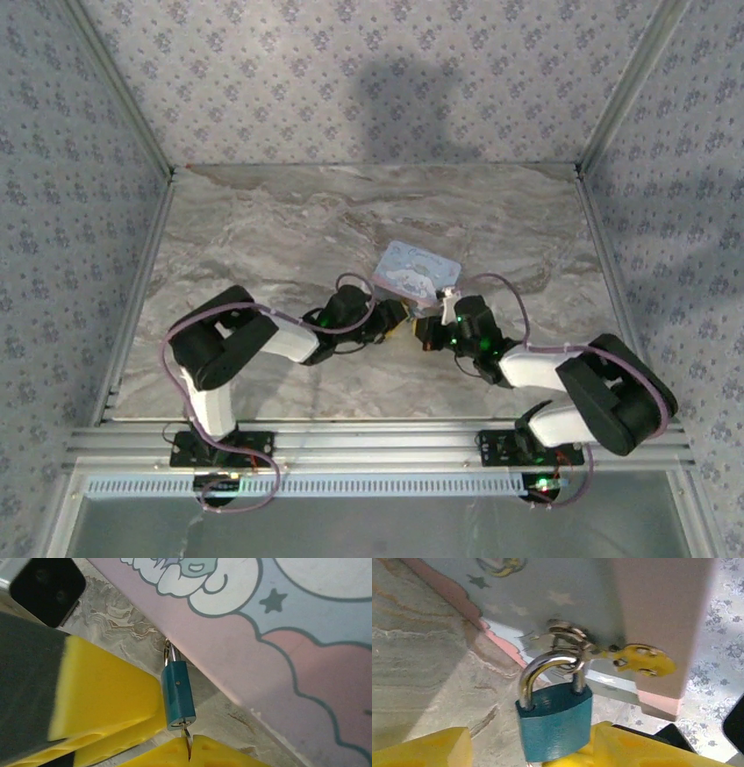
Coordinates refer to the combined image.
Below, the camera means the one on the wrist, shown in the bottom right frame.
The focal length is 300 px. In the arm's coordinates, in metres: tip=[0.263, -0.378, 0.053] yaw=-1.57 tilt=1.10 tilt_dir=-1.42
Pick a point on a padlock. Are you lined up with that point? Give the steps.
Padlock: at (554, 721)
Where the gripper would land if lowered vertically: (532, 743)
Error right in the picture ≈ 0.005 m
Error up in the picture ≈ 0.007 m
Picture right, in the arm's axes = (cos(yaw), sin(yaw)) = (cos(-1.57), sin(-1.57)) = (0.001, -1.000)
Picture up, in the arm's axes = (-sin(yaw), cos(yaw)) = (1.000, 0.001)
Move = error right × picture right + error up × picture up = 0.005 × (0.001, -1.000) + 0.007 × (1.000, 0.001) = (0.007, -0.005) m
Goal = tip + move = (0.263, -0.378) + (0.007, -0.005) = (0.270, -0.383) m
Distance to move = √(0.007² + (-0.005)²) = 0.009 m
Lined up (within 0.02 m)? 0.009 < 0.02, so yes
